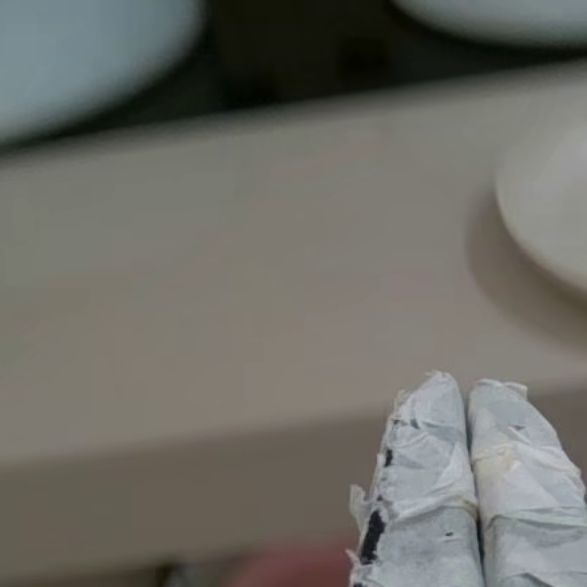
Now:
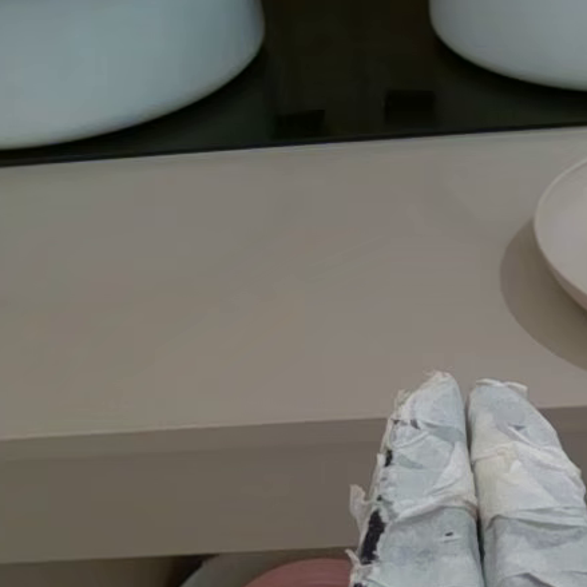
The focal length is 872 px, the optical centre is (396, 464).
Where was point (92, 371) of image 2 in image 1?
[59, 386]
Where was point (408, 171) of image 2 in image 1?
[366, 141]
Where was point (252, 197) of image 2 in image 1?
[207, 181]
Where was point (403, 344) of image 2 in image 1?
[374, 332]
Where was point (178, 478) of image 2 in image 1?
[158, 489]
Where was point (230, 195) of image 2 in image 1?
[185, 182]
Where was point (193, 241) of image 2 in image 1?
[150, 235]
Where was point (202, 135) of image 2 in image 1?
[150, 117]
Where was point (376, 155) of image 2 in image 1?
[332, 125]
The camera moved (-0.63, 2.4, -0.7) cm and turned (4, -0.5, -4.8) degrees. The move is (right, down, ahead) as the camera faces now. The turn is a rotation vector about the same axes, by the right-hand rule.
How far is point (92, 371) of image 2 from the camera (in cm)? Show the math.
In image 1: (59, 386)
Lens distortion: small
Without the rotation = (59, 386) rotated by (-4, 0.5, 4.8) degrees = (74, 420)
Disparity in y = 420 − 371 = 49 px
Pixels from centre = 420 − 464 = -44 px
Depth = (focal length × move down − pixels from centre × move ahead) ÷ disparity = (872 × 2.4 − (-44) × (-0.7)) ÷ 49 = (2092.8 − 30.8) ÷ 49 = 2062 ÷ 49 = 42.1 cm
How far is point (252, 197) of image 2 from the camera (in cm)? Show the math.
In image 1: (207, 181)
Lens distortion: small
Without the rotation = (207, 181) rotated by (-4, 0.5, 4.8) degrees = (240, 233)
Disparity in y = 233 − 197 = 36 px
Pixels from centre = 233 − 464 = -231 px
Depth = (focal length × move down − pixels from centre × move ahead) ÷ disparity = (872 × 2.4 − (-231) × (-0.7)) ÷ 36 = (2092.8 − 161.7) ÷ 36 = 1931.1 ÷ 36 = 53.6 cm
